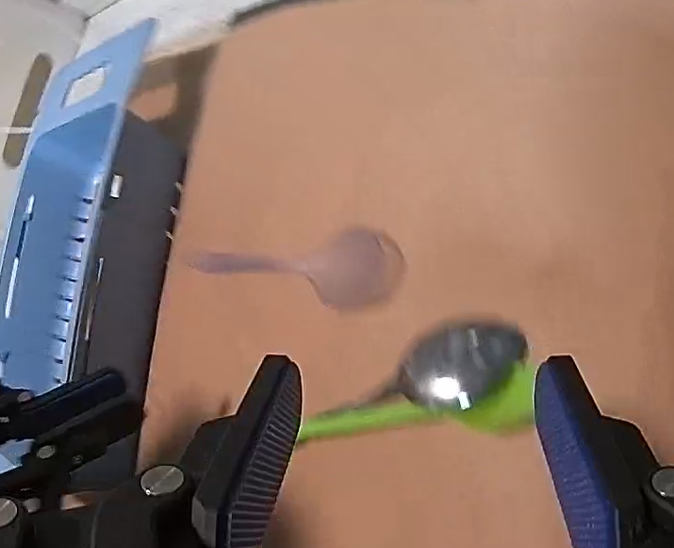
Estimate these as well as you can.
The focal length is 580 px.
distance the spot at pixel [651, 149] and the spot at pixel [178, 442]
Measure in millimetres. roughly 285 mm
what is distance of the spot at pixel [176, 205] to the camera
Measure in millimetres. roughly 391 mm
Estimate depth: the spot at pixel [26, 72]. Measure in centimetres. roughly 59.5 cm
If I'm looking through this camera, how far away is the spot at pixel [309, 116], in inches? roughly 11.9 in
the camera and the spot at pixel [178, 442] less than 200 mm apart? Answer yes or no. no
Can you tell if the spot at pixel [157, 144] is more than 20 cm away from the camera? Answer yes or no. yes
